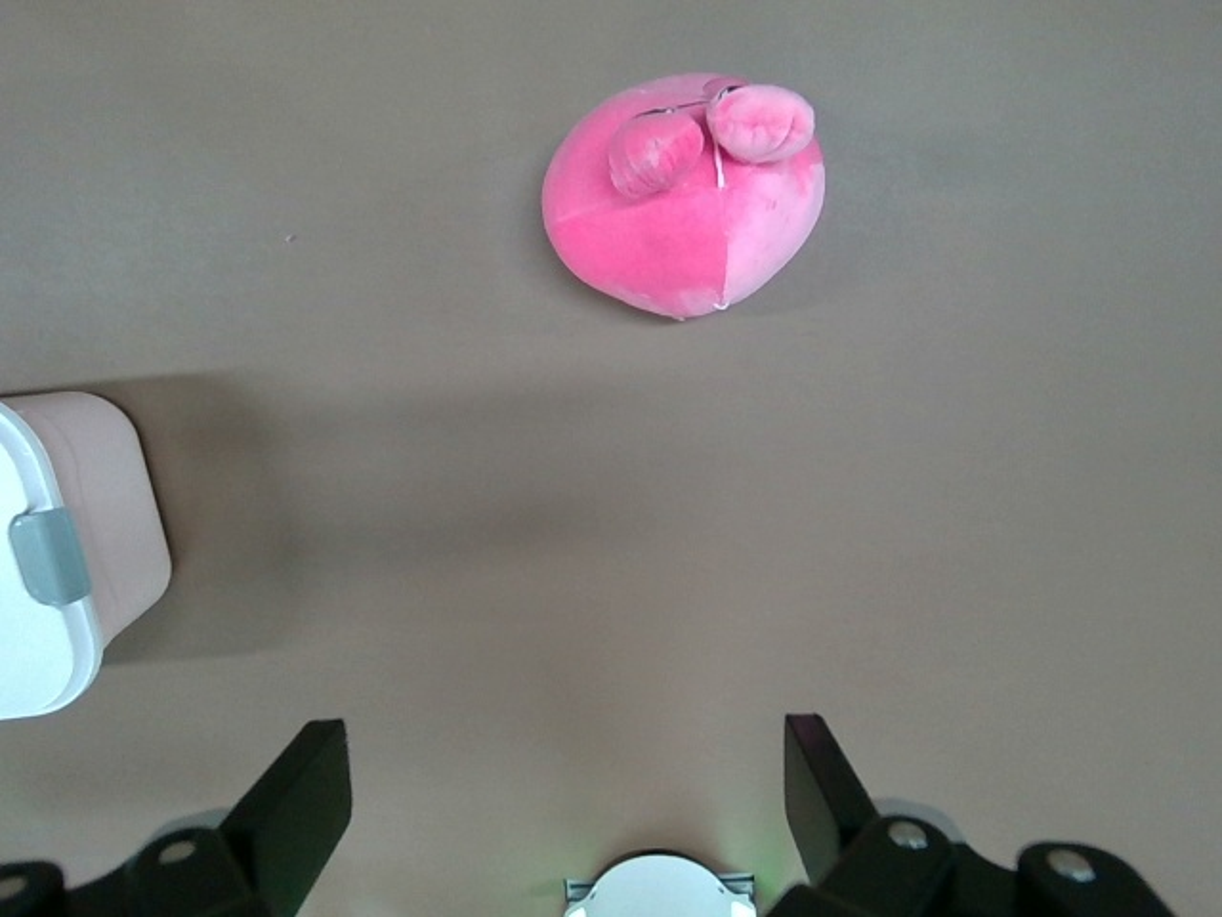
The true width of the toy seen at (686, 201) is 18.3 centimeters.
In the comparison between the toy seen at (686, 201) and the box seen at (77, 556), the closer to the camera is the toy.
